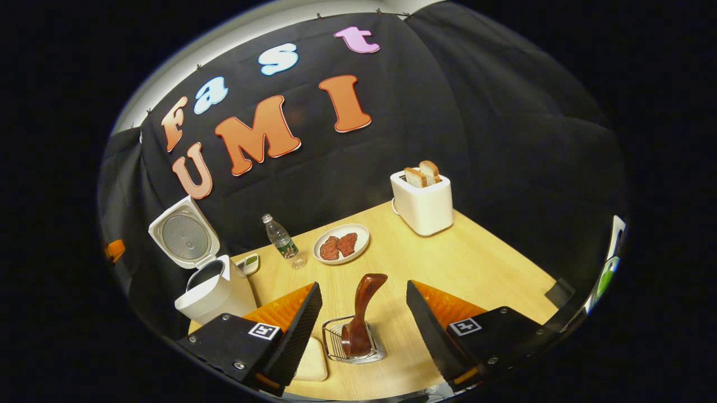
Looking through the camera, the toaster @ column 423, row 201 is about 43.8cm away.
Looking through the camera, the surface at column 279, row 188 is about 74.0cm away.
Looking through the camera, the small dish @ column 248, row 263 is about 63.2cm away.
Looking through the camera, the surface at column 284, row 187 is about 74.3cm away.
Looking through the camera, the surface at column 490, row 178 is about 68.3cm away.
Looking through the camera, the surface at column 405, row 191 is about 48.0cm away.
